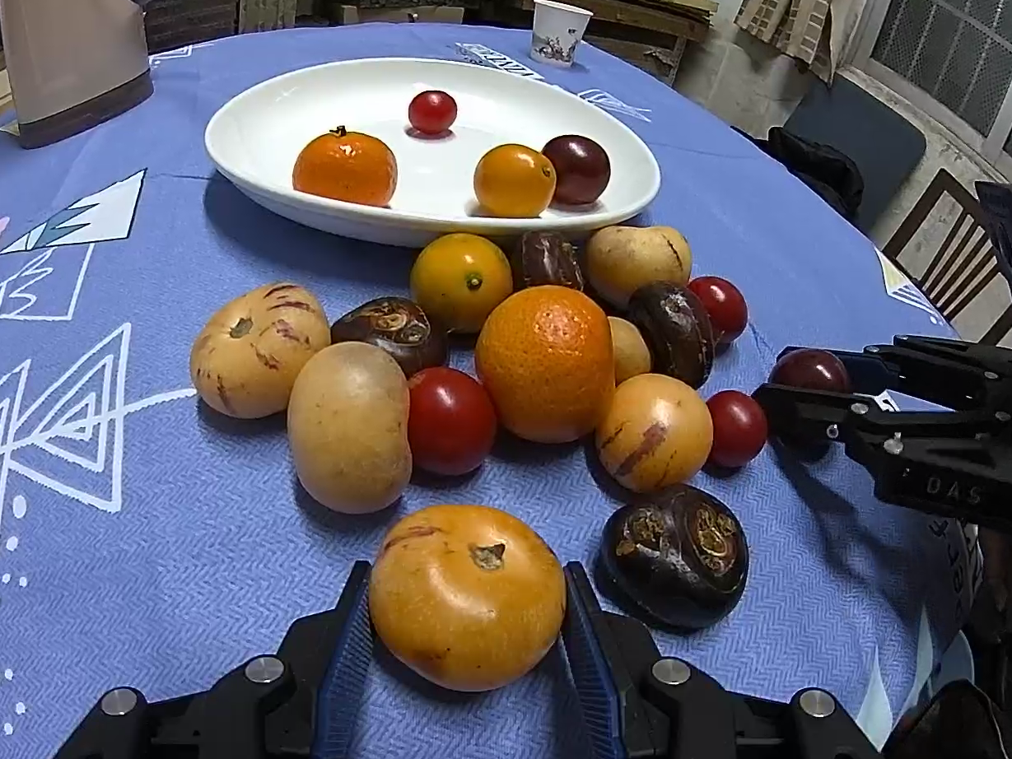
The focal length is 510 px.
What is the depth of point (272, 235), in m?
0.211
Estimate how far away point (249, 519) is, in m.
0.135
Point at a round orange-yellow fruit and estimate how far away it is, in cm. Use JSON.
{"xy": [657, 433], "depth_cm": 14.2}
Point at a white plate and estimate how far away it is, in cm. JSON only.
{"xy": [254, 136], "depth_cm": 23.7}
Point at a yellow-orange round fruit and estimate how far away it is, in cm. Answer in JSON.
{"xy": [465, 593], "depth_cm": 9.6}
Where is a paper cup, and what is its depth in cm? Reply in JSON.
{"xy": [557, 25], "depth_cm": 43.5}
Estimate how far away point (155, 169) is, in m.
0.245
